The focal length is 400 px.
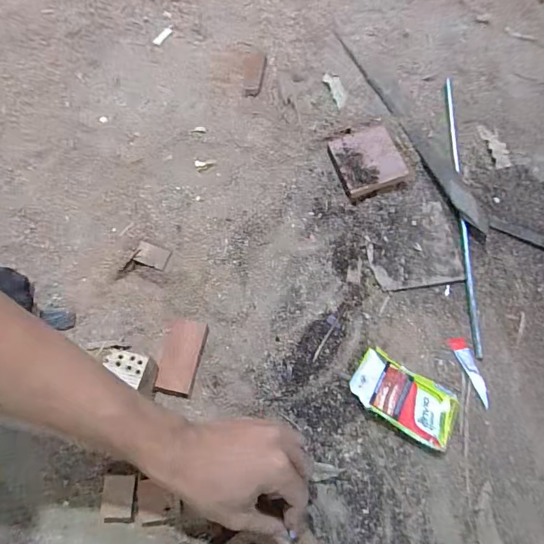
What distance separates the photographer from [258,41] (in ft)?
1.993

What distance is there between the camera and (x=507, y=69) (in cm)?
59.9

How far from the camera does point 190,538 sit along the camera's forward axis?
1.233 feet

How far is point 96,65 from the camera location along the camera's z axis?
1.907 ft

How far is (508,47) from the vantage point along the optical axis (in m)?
0.625

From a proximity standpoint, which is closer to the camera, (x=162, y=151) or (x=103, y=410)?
(x=103, y=410)

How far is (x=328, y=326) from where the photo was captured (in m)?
0.450

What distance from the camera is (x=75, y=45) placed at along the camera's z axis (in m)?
0.603

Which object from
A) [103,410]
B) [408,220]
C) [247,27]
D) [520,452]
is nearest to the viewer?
[103,410]

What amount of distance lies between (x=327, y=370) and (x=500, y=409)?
18.8 centimetres

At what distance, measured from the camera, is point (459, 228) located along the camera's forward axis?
49.7 centimetres

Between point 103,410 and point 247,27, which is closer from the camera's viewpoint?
point 103,410

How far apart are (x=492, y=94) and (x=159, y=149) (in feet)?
1.558

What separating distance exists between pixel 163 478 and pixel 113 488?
123 millimetres

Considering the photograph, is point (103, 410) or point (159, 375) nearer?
point (103, 410)

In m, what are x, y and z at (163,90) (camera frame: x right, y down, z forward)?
(-0.154, -0.257, 0.566)

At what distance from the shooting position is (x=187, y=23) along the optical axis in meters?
0.637

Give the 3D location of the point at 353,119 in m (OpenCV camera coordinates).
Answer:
(0.112, -0.208, 0.546)

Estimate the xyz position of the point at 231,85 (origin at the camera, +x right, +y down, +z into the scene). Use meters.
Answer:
(-0.057, -0.264, 0.568)

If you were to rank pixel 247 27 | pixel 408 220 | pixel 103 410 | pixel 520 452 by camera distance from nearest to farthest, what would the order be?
pixel 103 410
pixel 520 452
pixel 408 220
pixel 247 27

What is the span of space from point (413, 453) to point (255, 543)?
17.7 cm

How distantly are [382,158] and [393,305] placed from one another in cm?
18.9

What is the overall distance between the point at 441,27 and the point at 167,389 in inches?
26.19
